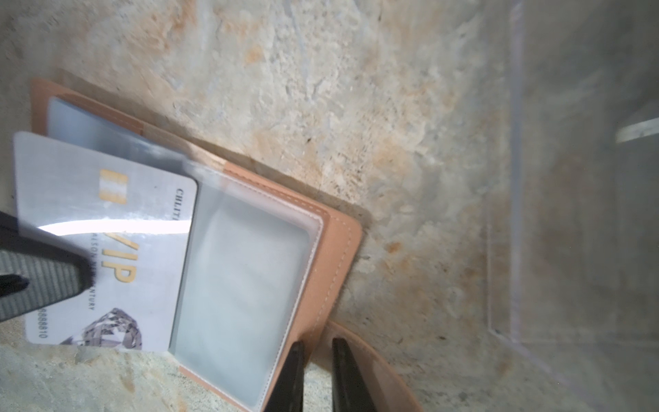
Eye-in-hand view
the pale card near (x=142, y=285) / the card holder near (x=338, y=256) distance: 0.092 m.
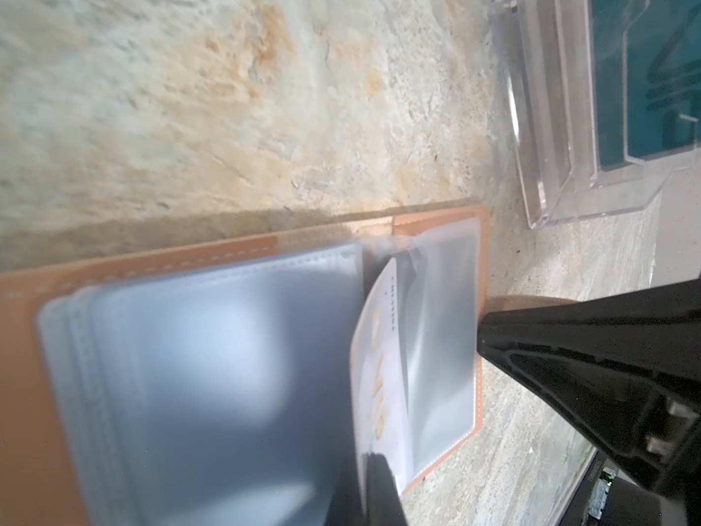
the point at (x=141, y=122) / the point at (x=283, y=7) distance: 0.042 m.
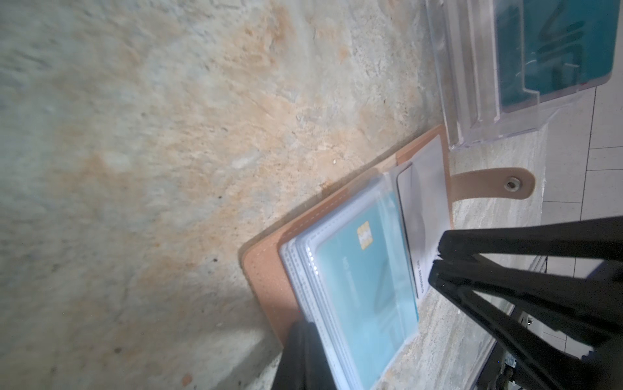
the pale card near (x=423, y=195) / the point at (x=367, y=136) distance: 0.066 m.
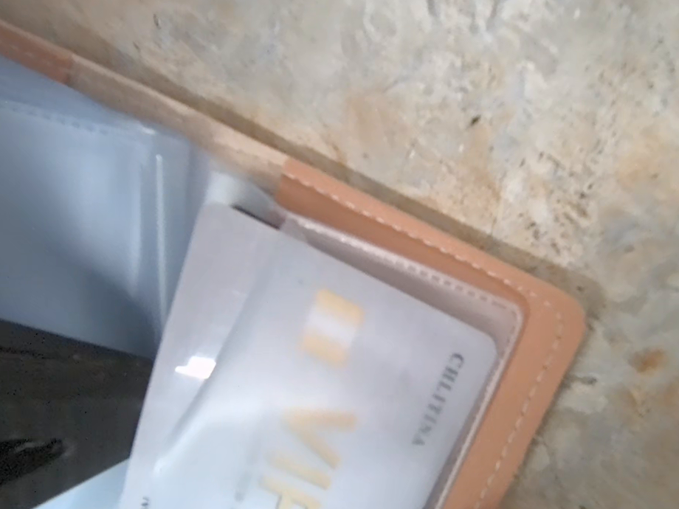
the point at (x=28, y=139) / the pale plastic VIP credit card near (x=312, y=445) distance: 0.079 m.
